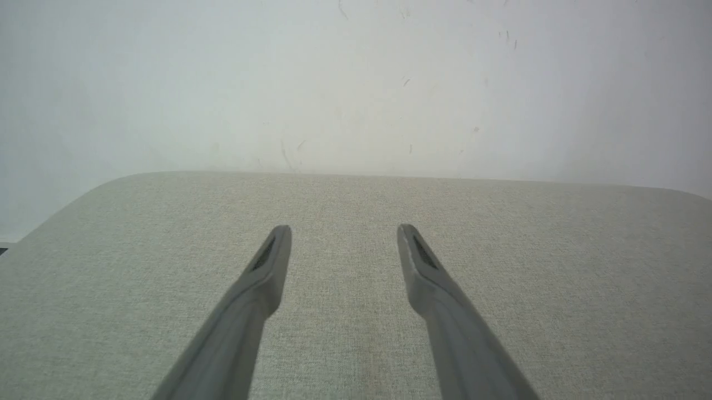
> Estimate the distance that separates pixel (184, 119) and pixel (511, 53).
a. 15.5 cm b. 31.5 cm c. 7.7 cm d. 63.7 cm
d. 63.7 cm
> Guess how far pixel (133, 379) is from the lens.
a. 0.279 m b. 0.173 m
b. 0.173 m
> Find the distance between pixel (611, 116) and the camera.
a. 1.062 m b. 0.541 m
b. 0.541 m
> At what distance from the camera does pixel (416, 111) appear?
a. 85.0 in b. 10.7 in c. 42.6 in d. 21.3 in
d. 21.3 in
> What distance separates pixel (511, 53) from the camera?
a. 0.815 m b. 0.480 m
b. 0.480 m
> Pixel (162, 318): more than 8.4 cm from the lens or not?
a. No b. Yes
b. Yes
